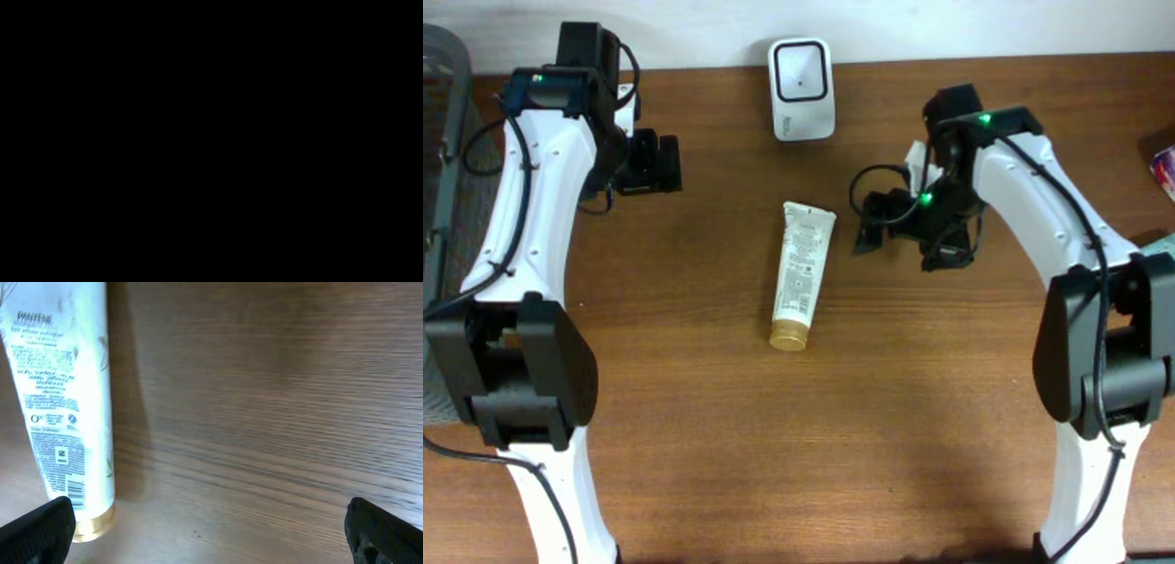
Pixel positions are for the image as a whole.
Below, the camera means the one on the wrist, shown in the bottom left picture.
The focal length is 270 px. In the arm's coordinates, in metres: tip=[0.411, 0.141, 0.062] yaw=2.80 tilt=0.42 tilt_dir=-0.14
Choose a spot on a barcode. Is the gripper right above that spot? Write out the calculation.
Barcode: pixel (74, 489)
Going straight down, the gripper lands at: (257, 420)
Gap right in the image ≈ -0.120 m
Gap up in the image ≈ -0.068 m
Image right, in the arm's axes = (cos(yaw), sin(yaw)) = (cos(2.80), sin(2.80)) = (-0.942, 0.335)
Image up, in the arm's axes = (-sin(yaw), cos(yaw)) = (-0.335, -0.942)
Move = gap right × image right + gap up × image up = -0.120 × (-0.942, 0.335) + (-0.068) × (-0.335, -0.942) = (0.136, 0.024) m
Goal = tip + move = (0.411, 0.141) + (0.136, 0.024) = (0.547, 0.165) m
Length of the move = √(0.136² + 0.024²) = 0.138 m
Lined up (within 0.02 m)? 0.138 ≥ 0.02, so no
